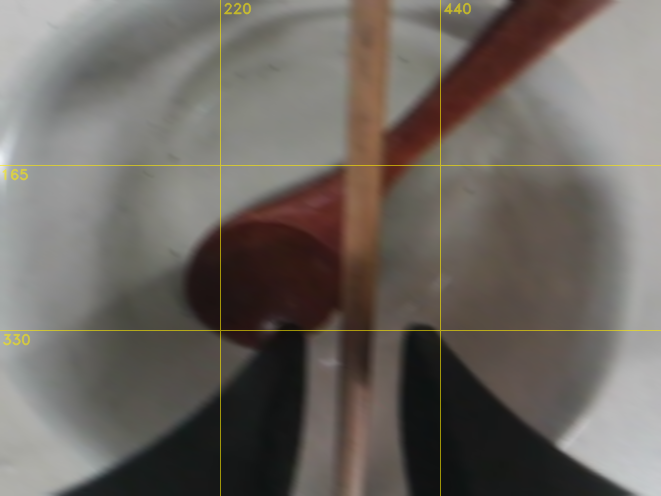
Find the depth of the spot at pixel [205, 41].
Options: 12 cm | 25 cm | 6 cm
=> 12 cm
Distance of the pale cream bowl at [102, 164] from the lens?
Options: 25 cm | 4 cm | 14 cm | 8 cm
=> 14 cm
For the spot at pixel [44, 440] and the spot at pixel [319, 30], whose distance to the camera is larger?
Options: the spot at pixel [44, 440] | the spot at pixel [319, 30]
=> the spot at pixel [44, 440]
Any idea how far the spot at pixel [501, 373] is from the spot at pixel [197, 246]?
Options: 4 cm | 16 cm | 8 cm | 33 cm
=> 8 cm
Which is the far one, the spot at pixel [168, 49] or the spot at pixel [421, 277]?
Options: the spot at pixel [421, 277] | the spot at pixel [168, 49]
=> the spot at pixel [421, 277]
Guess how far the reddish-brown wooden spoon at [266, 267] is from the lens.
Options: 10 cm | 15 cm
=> 15 cm
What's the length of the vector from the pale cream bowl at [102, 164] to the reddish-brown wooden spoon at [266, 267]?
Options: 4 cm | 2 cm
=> 4 cm
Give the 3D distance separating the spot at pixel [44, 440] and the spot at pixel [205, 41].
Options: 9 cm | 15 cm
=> 15 cm
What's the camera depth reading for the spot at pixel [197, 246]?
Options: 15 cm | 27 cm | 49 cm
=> 15 cm
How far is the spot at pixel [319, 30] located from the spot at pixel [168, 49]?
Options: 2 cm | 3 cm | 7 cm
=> 3 cm
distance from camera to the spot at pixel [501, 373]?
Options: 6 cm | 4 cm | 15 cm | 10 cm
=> 15 cm
